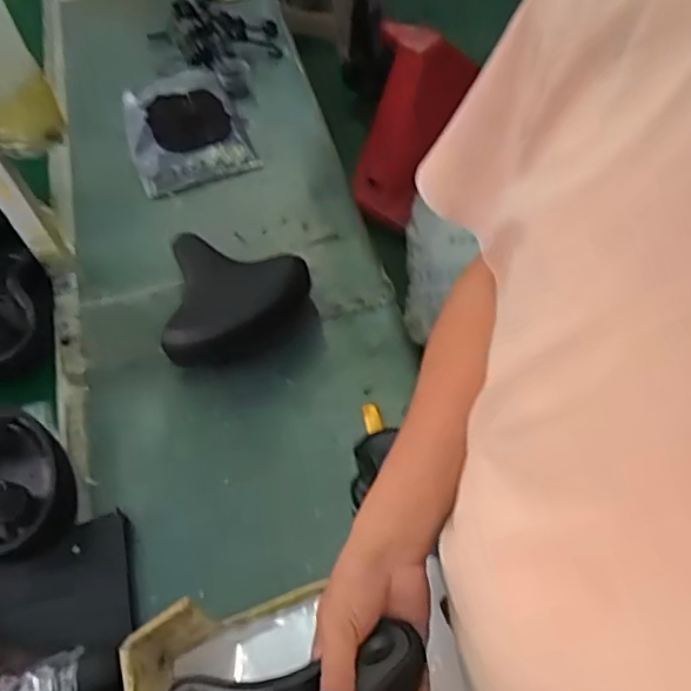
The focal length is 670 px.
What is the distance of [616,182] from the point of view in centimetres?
24.7

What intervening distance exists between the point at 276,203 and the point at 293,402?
1.286 feet

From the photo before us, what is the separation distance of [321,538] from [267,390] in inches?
8.76

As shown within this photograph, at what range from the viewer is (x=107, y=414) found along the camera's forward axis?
3.200 feet

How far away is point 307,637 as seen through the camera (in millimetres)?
743

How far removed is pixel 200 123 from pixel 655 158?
1.137m

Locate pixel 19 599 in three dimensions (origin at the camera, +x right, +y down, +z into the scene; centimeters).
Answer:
(-40.3, 31.5, 82.8)

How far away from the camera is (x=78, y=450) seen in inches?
37.14

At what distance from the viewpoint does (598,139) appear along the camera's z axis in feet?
0.859

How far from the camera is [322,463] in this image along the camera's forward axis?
911 millimetres

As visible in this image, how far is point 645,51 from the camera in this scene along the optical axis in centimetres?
24.2

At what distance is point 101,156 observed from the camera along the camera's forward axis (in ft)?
5.951

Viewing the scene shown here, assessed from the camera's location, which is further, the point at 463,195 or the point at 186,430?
the point at 186,430

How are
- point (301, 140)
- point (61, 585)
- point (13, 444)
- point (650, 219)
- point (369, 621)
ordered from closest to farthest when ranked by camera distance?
point (650, 219) < point (369, 621) < point (61, 585) < point (13, 444) < point (301, 140)

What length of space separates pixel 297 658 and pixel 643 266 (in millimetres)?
639

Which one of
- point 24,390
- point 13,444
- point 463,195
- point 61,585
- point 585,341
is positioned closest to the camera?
point 585,341

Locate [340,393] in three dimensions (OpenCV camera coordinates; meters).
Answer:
(-0.008, 0.068, 0.960)

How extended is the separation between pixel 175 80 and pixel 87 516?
33.76 inches

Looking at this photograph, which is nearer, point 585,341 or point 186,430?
point 585,341

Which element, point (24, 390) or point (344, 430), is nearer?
point (344, 430)

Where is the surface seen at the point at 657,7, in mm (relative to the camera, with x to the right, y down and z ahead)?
(110, -120, 237)

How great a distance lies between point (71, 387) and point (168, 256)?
0.272 m

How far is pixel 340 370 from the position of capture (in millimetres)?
978
